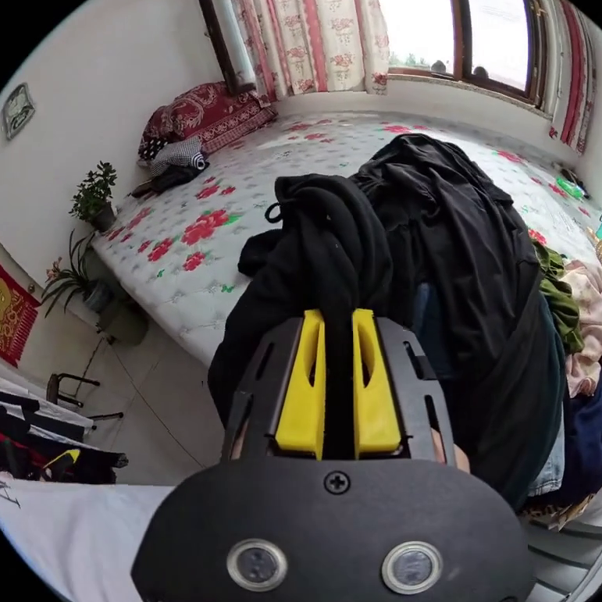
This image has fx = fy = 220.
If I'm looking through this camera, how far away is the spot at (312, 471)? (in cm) It's about 4.4 centimeters away.
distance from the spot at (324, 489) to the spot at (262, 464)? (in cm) 1.7 centimeters or so.
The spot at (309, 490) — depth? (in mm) Somewhere near 40 millimeters.
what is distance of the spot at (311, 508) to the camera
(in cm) 3.7 centimeters.
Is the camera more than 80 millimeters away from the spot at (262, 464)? no
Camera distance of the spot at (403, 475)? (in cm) I'd estimate 3.9 centimeters.
